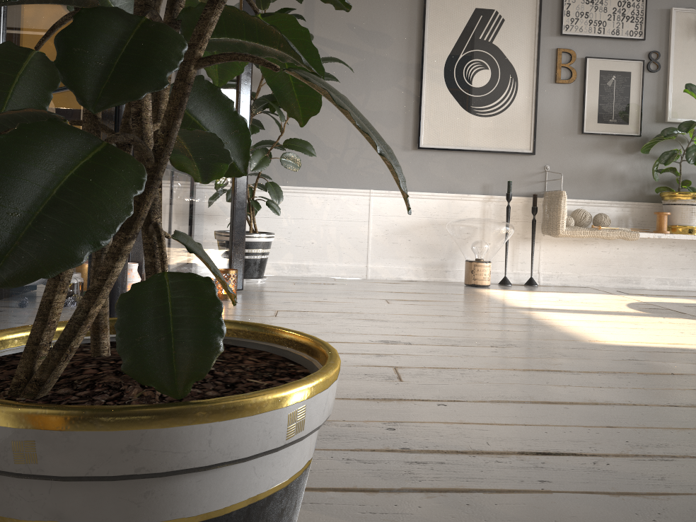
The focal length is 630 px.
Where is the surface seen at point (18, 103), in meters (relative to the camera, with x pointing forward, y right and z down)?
(0.71, -0.38, -0.18)

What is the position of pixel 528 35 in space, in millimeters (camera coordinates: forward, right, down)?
(4161, 1231, -1533)

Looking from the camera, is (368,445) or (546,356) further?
(546,356)

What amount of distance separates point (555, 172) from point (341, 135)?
1.44 meters

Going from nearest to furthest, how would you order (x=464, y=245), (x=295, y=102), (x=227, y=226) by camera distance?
(x=295, y=102) < (x=227, y=226) < (x=464, y=245)

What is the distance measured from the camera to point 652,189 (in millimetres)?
4316

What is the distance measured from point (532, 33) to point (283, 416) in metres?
4.25

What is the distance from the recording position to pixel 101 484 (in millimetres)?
428

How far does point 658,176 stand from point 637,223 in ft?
1.14

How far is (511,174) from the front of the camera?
167 inches

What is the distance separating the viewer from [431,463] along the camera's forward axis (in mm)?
1117

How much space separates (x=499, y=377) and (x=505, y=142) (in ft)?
9.16

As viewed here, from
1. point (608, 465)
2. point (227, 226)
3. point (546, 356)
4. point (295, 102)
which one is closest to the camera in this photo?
point (295, 102)

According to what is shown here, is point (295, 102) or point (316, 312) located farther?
point (316, 312)

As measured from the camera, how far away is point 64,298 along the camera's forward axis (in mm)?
525

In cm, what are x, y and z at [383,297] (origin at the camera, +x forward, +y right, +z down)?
(328, 18, 19)

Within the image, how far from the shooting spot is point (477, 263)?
3944 millimetres

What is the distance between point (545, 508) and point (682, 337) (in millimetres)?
1827

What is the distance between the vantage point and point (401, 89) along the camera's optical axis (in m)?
4.16

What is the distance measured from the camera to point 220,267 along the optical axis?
3143 mm

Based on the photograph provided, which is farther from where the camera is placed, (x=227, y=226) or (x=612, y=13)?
(x=612, y=13)

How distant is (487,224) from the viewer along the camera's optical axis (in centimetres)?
380

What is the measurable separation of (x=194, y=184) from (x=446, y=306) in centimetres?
135
